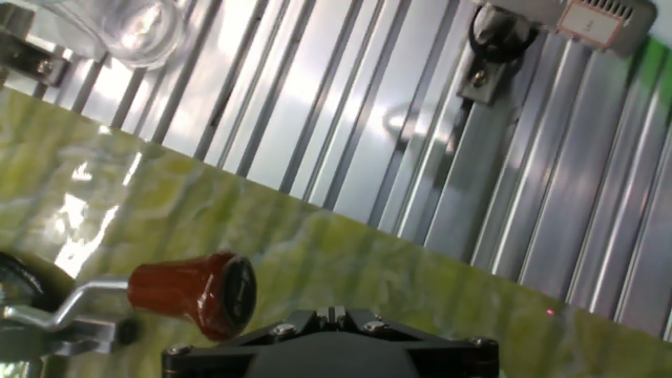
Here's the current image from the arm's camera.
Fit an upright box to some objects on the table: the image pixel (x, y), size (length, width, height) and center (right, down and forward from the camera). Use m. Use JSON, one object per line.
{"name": "metal bracket", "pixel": [480, 83], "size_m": [0.032, 0.029, 0.018], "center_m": [0.121, -0.089, 0.397]}

